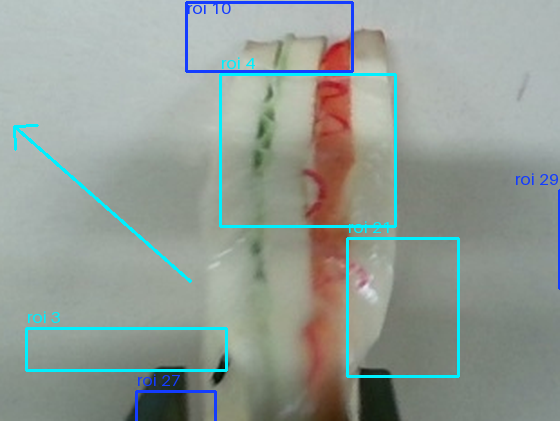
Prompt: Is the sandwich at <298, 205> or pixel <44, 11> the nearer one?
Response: The sandwich at <298, 205>

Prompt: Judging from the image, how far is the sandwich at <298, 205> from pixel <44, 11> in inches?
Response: About 4 inches

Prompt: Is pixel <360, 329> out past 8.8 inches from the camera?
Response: No

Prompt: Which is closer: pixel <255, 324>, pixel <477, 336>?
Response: Pixel <255, 324>

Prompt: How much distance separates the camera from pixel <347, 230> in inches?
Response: About 7 inches

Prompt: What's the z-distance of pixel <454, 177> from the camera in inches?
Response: About 9 inches

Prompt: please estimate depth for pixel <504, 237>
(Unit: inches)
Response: About 10 inches

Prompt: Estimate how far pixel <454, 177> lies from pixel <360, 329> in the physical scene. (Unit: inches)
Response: About 4 inches

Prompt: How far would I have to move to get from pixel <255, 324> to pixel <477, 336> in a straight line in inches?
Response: About 5 inches

